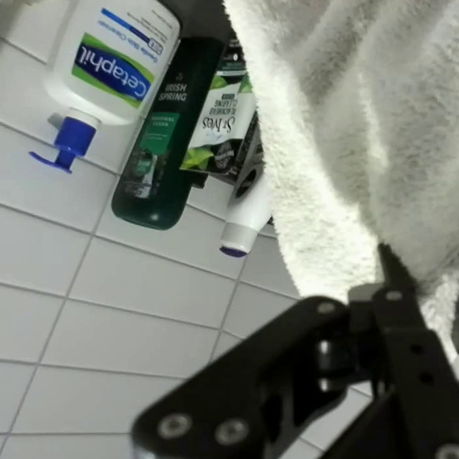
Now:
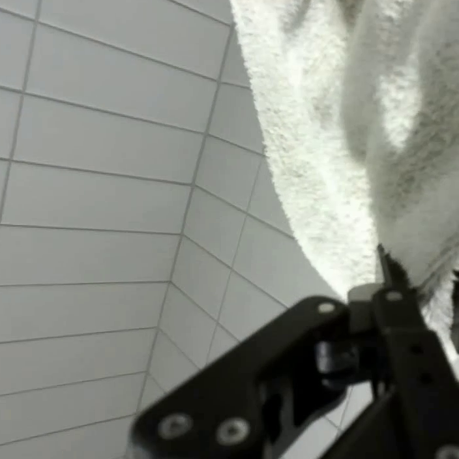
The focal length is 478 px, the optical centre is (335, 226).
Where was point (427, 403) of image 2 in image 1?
on the gripper
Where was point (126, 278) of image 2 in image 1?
out of view
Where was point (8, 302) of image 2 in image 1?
out of view
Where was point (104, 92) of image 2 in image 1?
[114, 354]
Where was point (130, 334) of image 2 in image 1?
out of view
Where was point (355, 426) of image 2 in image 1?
on the gripper
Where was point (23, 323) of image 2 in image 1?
out of view
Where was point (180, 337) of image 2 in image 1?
out of view
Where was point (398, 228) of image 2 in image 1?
moved
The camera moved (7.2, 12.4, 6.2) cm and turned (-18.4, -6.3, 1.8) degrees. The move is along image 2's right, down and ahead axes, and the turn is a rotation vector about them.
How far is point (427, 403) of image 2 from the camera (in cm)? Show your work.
Match in image 1: it moves with the camera, so can't triangulate
Depth ≈ 8.0 cm
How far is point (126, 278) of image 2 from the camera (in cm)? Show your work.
Match in image 1: out of view, so can't triangulate
Depth ≈ 65.2 cm
